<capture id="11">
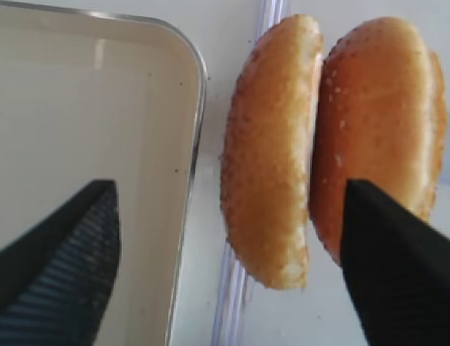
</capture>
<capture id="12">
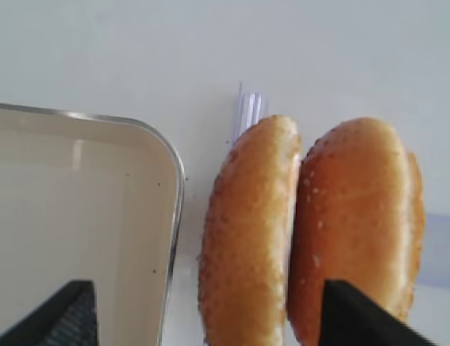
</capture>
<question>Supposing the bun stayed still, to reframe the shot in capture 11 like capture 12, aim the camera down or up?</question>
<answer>up</answer>
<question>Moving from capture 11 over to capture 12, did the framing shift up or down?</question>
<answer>up</answer>
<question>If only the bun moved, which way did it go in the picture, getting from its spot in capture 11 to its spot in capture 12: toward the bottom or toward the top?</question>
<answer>toward the bottom</answer>
